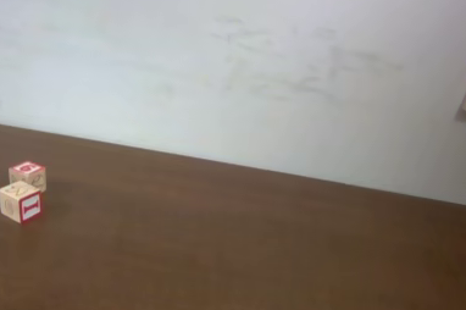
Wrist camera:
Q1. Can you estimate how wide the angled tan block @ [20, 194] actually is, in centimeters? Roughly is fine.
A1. 4 centimeters

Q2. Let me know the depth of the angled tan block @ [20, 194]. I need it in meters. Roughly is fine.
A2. 0.41 meters

